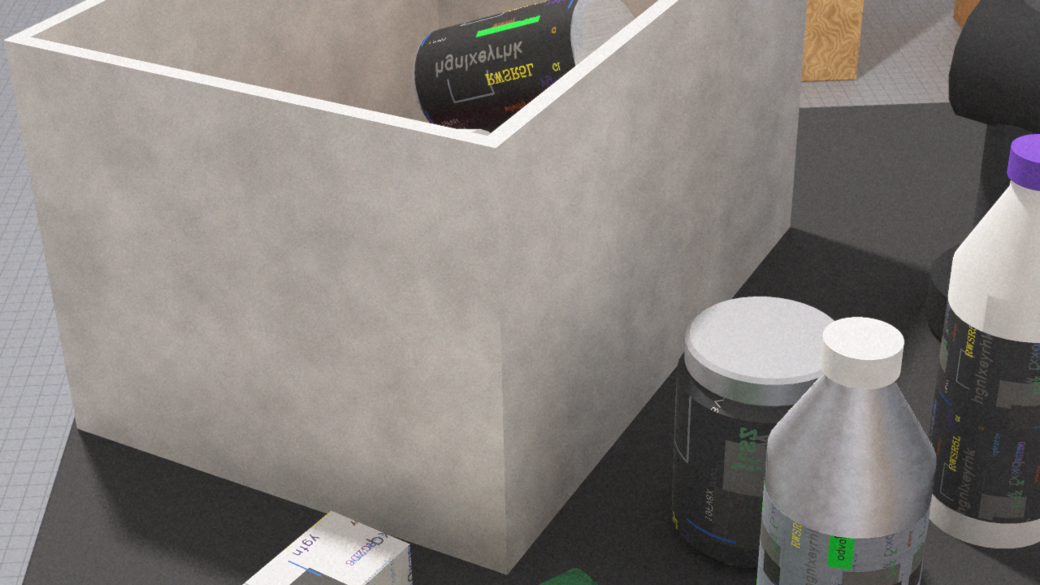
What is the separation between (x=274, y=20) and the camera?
3.056 ft

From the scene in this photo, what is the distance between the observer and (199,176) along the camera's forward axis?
74.0cm

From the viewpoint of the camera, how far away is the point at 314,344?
0.76 metres

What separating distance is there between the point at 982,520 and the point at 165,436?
1.331 feet

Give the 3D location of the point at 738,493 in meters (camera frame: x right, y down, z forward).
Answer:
(0.098, 0.090, 0.738)

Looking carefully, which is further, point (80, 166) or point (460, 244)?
point (80, 166)

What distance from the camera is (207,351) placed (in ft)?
2.60

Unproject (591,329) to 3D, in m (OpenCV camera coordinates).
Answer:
(0.034, 0.018, 0.788)

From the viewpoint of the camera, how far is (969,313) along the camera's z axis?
2.387ft

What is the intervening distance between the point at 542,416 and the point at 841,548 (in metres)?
0.18

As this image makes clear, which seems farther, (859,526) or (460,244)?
(460,244)

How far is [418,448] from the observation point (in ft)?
2.47

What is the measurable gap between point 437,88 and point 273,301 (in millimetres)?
225

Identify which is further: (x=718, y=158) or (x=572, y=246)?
(x=718, y=158)

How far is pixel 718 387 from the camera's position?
721 mm

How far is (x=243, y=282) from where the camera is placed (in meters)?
0.76

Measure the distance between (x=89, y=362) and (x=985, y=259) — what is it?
1.457 ft
